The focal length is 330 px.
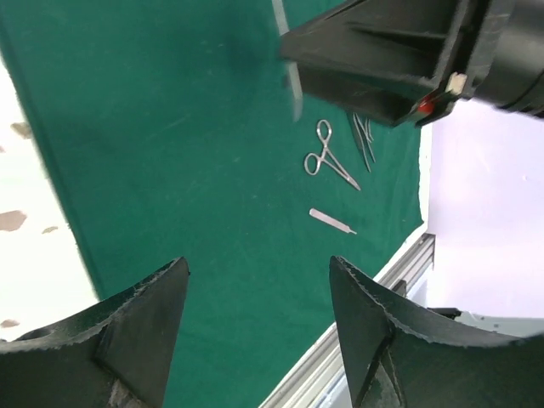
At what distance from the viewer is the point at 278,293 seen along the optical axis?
37.0cm

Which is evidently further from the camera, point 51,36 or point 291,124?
point 291,124

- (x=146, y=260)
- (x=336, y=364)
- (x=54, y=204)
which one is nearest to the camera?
(x=54, y=204)

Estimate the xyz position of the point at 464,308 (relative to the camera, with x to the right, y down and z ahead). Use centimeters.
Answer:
(46.5, 25.4, 81.5)

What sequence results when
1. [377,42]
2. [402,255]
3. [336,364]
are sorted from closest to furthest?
[377,42]
[336,364]
[402,255]

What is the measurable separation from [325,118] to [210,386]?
0.309 metres

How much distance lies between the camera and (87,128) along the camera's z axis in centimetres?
20.2

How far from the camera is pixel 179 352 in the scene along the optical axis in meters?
0.279

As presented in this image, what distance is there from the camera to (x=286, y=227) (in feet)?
1.194

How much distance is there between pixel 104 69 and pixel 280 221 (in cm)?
21.4

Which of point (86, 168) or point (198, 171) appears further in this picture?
point (198, 171)

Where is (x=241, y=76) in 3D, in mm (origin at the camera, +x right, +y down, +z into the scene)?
(-31, -113, 287)

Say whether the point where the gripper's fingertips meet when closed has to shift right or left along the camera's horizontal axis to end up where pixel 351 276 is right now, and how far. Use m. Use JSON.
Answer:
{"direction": "right", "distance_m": 0.034}

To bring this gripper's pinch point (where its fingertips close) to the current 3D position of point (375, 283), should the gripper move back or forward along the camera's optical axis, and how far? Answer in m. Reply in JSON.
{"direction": "back", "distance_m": 0.038}

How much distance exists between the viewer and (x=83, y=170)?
8.01 inches

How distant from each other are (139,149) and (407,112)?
0.178m

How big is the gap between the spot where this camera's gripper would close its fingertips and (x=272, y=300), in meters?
0.229

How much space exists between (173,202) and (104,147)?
0.210ft

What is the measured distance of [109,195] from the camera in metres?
0.218

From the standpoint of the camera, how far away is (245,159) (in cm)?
30.4

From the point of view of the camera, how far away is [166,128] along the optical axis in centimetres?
24.1

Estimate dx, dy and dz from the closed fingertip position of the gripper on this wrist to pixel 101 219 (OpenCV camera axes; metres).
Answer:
(-0.107, -0.016, 0.068)

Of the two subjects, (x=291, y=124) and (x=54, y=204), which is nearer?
(x=54, y=204)

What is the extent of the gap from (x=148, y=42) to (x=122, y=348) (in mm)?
207

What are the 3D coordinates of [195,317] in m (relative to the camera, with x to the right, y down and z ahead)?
(-0.072, 0.096, 0.287)

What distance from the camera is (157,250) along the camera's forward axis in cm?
25.1

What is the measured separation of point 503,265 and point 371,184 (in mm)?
451
